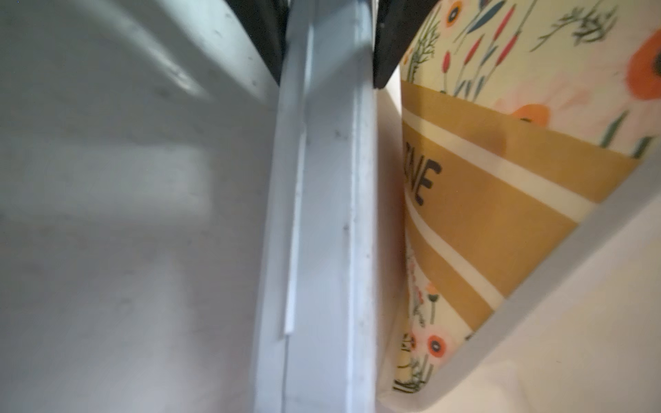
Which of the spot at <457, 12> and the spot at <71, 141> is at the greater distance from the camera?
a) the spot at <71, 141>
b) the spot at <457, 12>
b) the spot at <457, 12>
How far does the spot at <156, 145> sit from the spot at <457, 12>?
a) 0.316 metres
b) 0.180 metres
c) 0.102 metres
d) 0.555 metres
b) 0.180 metres
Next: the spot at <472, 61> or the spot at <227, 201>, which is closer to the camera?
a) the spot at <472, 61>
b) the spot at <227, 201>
b) the spot at <227, 201>
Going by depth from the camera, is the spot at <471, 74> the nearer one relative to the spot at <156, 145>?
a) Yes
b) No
b) No
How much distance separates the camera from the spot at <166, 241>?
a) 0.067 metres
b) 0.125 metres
a) 0.067 metres
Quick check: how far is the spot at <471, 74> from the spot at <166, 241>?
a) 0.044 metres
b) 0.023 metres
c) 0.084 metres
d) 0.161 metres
d) 0.161 metres
